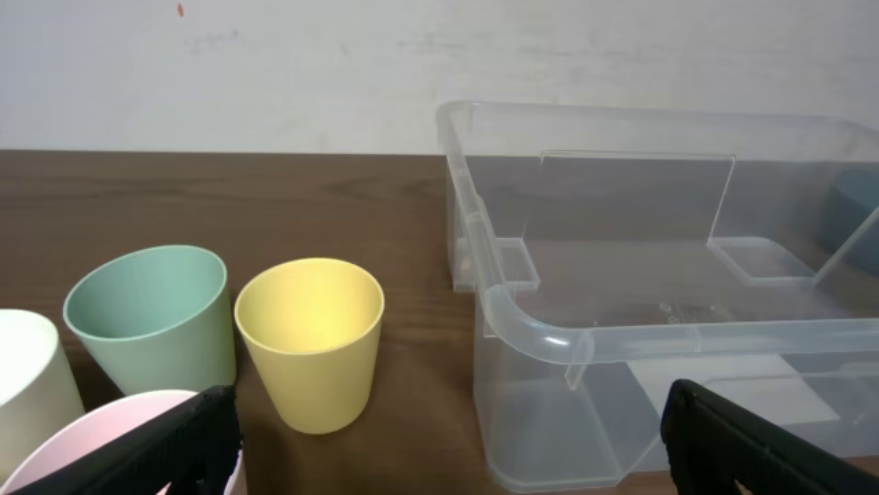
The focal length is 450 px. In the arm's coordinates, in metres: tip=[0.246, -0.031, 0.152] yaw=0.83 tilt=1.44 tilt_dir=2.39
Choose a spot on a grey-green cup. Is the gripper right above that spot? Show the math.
Grey-green cup: at (147, 310)
Spot straight below the gripper: below the image
Error right in the image ~ -0.171 m
Error up in the image ~ 0.142 m
Image right, in the arm's axes = (cos(yaw), sin(yaw)) = (cos(0.83), sin(0.83)) = (0.675, 0.738)
Image up, in the arm's axes = (-sin(yaw), cos(yaw)) = (-0.738, 0.675)
Move = error right * image right + error up * image up = -0.171 * (0.675, 0.738) + 0.142 * (-0.738, 0.675) = (-0.220, -0.030) m
New position = tip + move = (0.246, -0.031) + (-0.220, -0.030) = (0.026, -0.061) m
Length of the move = sqrt((-0.220)**2 + (-0.030)**2) = 0.222 m
Lined up (within 0.02 m)? 0.222 >= 0.02, so no
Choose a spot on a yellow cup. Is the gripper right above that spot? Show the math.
Yellow cup: at (309, 307)
Spot straight below the gripper: below the image
Error right in the image ~ -0.072 m
Error up in the image ~ 0.147 m
Image right, in the arm's axes = (cos(yaw), sin(yaw)) = (cos(0.83), sin(0.83)) = (0.675, 0.738)
Image up, in the arm's axes = (-sin(yaw), cos(yaw)) = (-0.738, 0.675)
Move = error right * image right + error up * image up = -0.072 * (0.675, 0.738) + 0.147 * (-0.738, 0.675) = (-0.157, 0.046) m
New position = tip + move = (0.246, -0.031) + (-0.157, 0.046) = (0.089, 0.015) m
Length of the move = sqrt((-0.157)**2 + 0.046**2) = 0.164 m
Lined up (within 0.02 m)? 0.164 >= 0.02, so no
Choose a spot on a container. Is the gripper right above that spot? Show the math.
Container: at (664, 233)
Spot straight below the gripper: below the image
Error right in the image ~ 0.241 m
Error up in the image ~ 0.331 m
Image right, in the arm's axes = (cos(yaw), sin(yaw)) = (cos(0.83), sin(0.83)) = (0.675, 0.738)
Image up, in the arm's axes = (-sin(yaw), cos(yaw)) = (-0.738, 0.675)
Move = error right * image right + error up * image up = 0.241 * (0.675, 0.738) + 0.331 * (-0.738, 0.675) = (-0.082, 0.401) m
New position = tip + move = (0.246, -0.031) + (-0.082, 0.401) = (0.164, 0.370) m
Length of the move = sqrt((-0.082)**2 + 0.401**2) = 0.409 m
Lined up (within 0.02 m)? 0.409 >= 0.02, so no
